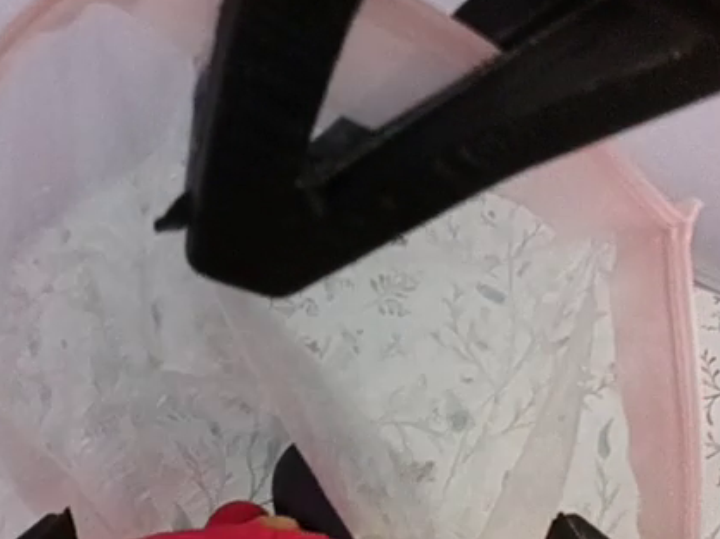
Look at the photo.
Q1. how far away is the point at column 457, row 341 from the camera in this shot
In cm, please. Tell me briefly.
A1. Somewhere near 42.5 cm.

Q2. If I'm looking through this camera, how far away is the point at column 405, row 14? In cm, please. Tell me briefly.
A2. I'd estimate 5.9 cm.

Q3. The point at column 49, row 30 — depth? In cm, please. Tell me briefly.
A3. The point at column 49, row 30 sits about 48.3 cm away.

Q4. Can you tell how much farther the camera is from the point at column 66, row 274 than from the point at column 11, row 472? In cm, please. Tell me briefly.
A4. The gap is 14.0 cm.

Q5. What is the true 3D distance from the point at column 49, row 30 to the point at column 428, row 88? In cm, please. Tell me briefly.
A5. The distance is about 56.0 cm.

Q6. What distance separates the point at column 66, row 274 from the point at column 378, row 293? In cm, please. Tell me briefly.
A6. About 28.9 cm apart.

